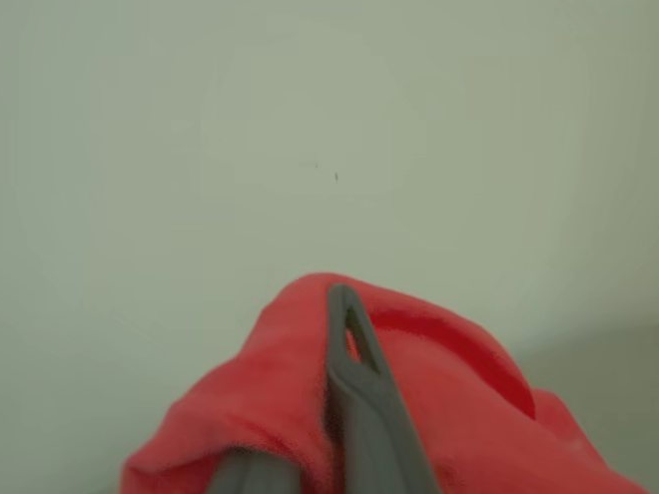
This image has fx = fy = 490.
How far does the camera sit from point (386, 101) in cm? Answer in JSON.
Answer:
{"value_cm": 46.8}
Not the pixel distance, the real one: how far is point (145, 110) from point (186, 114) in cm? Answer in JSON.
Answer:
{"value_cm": 3.1}
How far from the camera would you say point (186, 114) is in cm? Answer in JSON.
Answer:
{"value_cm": 39.6}
